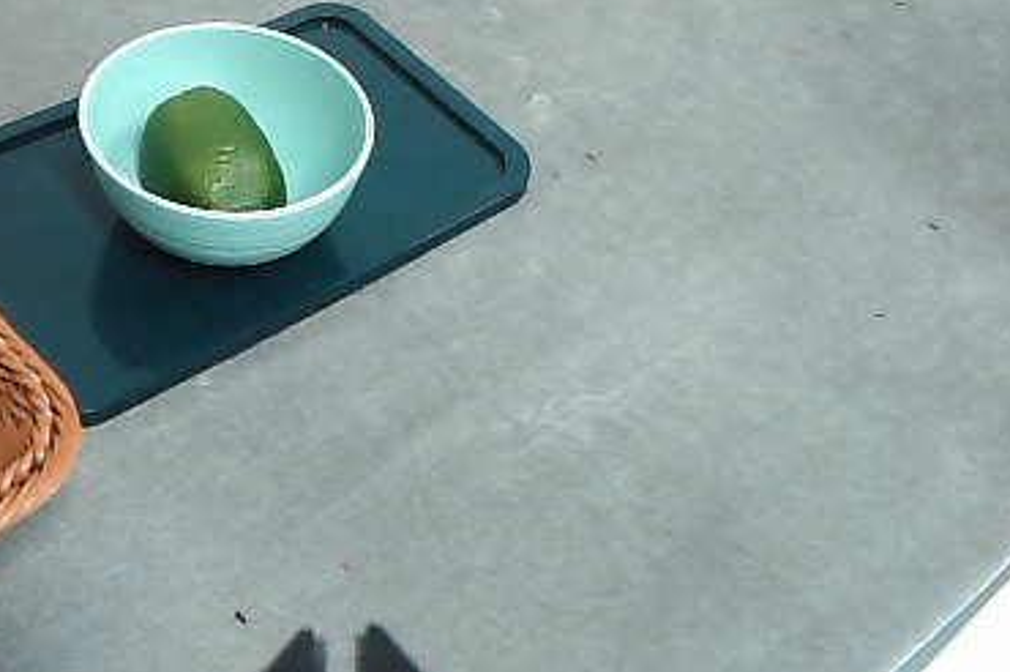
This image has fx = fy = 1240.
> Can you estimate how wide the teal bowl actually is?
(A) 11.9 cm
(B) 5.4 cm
A
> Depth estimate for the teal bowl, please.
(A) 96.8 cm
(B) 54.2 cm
B
